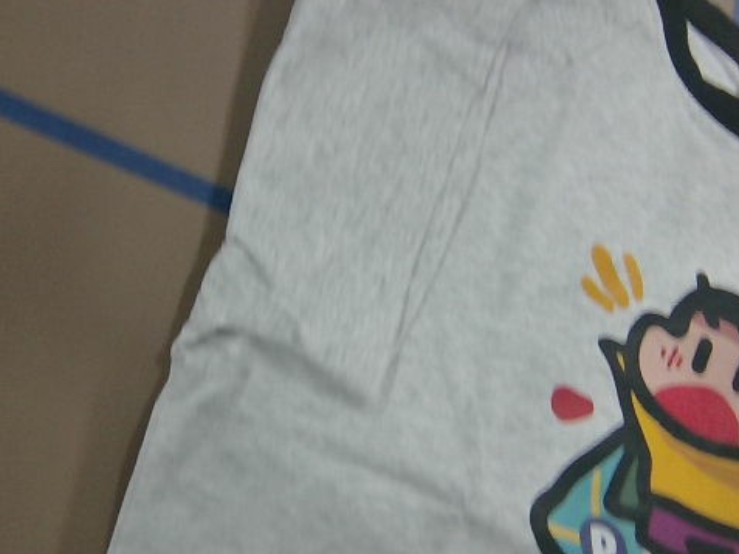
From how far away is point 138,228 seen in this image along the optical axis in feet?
0.889

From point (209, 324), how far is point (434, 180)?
12.2cm

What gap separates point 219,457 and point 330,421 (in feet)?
0.153

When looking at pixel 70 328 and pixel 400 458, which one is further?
pixel 400 458

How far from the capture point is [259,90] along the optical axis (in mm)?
303

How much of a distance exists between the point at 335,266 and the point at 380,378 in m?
0.050

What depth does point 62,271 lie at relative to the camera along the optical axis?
257mm

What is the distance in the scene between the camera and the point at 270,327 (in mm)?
284

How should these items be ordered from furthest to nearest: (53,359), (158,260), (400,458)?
(400,458) → (158,260) → (53,359)

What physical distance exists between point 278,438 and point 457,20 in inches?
8.43

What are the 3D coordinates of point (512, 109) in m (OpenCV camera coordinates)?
(0.069, -0.082, 0.354)

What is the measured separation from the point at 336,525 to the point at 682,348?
0.199m

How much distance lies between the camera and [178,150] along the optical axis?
0.282 metres

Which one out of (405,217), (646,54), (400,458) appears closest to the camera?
(400,458)

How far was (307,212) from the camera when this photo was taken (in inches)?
11.64

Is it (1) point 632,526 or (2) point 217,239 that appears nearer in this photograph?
(2) point 217,239

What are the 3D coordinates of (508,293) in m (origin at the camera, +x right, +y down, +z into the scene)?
(0.063, 0.007, 0.331)

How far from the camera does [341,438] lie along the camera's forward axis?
0.288 meters

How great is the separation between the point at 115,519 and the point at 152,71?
0.564 feet

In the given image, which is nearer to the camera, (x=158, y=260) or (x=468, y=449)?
(x=158, y=260)

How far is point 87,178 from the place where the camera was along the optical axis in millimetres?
266

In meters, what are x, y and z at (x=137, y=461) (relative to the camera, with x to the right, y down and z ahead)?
(-0.083, 0.066, 0.254)

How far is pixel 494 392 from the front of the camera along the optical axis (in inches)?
12.54
